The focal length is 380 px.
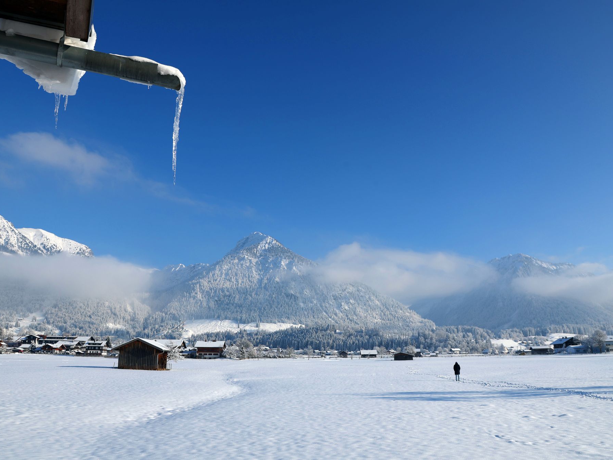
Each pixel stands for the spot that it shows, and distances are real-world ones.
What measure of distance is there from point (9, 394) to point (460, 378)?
111 ft

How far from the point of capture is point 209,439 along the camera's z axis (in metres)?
12.5

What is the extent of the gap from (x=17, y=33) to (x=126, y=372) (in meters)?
50.2

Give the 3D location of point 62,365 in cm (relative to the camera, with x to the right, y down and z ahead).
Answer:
(-3491, 1937, 5466)

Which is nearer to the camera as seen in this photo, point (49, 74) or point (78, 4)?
point (78, 4)

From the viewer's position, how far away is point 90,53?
2706mm

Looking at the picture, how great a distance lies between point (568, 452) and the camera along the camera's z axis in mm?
10365

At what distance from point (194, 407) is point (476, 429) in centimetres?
1341

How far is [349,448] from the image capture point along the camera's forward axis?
443 inches

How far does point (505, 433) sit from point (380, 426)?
13.8 feet

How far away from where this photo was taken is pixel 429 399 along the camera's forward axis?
21195 millimetres

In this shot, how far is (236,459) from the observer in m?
10.4

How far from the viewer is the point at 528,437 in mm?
12014

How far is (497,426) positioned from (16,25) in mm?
16421

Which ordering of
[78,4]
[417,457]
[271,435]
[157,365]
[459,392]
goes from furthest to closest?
[157,365]
[459,392]
[271,435]
[417,457]
[78,4]

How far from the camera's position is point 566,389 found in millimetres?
23791

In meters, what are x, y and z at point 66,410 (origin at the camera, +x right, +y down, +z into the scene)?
(-11.01, 8.29, 17.53)

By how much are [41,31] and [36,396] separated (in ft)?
83.8

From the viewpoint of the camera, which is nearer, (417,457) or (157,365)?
(417,457)

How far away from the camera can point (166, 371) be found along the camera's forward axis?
48741 mm

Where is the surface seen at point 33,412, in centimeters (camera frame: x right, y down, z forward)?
(-1190, 796, 1666)

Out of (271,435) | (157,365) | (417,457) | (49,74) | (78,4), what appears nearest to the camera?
(78,4)

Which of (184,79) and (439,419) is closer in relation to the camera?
(184,79)
